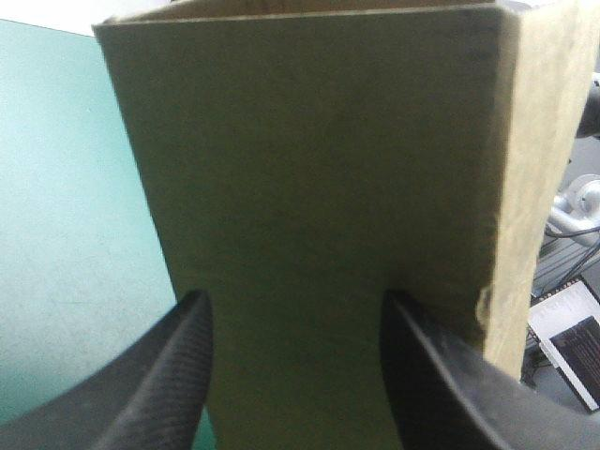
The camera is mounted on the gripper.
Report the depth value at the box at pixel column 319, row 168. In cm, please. The box at pixel column 319, row 168 sits about 11.4 cm away.
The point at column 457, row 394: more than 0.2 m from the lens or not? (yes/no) No.
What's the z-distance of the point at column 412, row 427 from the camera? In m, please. 0.096 m from the camera.
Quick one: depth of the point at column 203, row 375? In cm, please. It's roughly 10.9 cm from the lens.
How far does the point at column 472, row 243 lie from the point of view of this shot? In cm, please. I'd estimate 10.2 cm.
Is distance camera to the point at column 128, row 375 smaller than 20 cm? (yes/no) Yes.
